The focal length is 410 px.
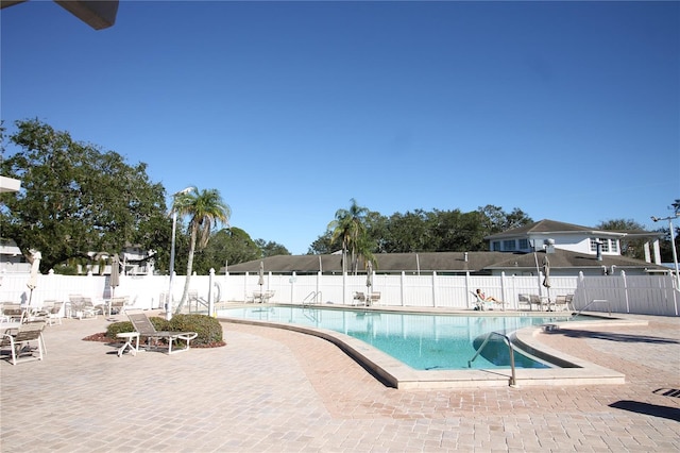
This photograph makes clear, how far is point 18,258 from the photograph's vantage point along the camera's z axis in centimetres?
6378

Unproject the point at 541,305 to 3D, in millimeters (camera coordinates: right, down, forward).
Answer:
(10472, 4117, 21109)

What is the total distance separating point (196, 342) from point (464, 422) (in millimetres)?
8443

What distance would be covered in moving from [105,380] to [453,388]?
6.43 meters

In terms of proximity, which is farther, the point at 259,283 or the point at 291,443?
the point at 259,283

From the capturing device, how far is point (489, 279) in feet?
75.3

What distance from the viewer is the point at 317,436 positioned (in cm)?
499

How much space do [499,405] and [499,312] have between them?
15.3 metres

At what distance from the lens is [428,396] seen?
6652 mm

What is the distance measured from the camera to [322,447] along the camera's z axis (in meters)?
4.68

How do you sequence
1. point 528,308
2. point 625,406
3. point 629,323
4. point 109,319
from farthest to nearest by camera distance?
point 528,308
point 109,319
point 629,323
point 625,406

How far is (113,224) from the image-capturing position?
104ft

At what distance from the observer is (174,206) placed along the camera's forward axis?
739 inches

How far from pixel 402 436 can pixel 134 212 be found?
3510 centimetres

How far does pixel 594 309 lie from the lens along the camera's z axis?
20.9 meters

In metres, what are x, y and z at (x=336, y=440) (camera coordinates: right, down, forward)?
(-0.04, 2.56, 4.85)

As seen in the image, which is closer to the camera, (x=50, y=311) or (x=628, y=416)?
(x=628, y=416)

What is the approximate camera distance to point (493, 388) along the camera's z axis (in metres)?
7.02

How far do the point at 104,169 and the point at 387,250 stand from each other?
144 ft

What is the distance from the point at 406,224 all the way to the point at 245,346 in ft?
184

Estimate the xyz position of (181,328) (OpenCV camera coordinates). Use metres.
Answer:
(-4.60, 2.94, 11.76)

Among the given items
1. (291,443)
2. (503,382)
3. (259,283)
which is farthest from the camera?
(259,283)

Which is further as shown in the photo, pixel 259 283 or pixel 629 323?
pixel 259 283
